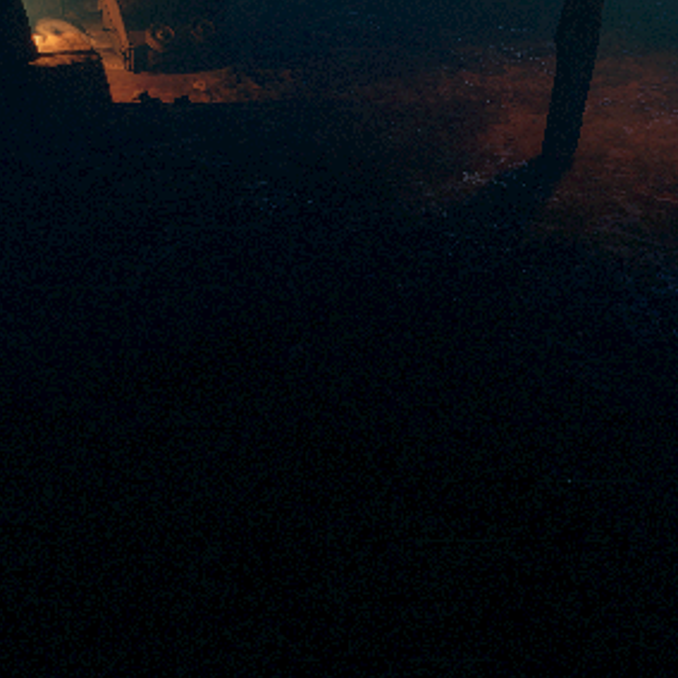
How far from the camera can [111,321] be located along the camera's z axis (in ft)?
22.7

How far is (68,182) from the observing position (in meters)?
8.81

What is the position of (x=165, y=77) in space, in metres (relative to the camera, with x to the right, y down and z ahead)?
(-2.29, -3.54, 11.36)

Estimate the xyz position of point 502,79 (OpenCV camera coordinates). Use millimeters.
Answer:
(2393, -3664, 11130)

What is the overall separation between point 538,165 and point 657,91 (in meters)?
3.03

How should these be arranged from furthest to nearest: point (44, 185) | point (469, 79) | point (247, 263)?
point (469, 79) > point (44, 185) > point (247, 263)

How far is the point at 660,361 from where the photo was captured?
6252 mm

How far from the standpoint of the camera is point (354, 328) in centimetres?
664

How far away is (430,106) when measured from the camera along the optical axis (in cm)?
1058

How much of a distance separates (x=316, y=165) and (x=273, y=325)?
2924mm

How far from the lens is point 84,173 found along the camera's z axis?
8.94m

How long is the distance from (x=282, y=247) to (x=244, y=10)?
6.92 metres

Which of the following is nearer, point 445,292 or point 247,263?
point 445,292

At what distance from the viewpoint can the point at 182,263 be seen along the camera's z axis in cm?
752

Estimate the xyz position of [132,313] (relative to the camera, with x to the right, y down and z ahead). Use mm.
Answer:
(-1744, -186, 6992)

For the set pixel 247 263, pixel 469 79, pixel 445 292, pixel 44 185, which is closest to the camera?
pixel 445 292

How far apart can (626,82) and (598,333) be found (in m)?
6.15

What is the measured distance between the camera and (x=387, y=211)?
845 cm

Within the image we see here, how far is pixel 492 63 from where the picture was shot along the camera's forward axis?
11.7m

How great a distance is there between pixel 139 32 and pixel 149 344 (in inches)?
238

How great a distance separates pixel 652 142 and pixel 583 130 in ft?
2.94

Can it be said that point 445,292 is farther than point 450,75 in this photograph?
No
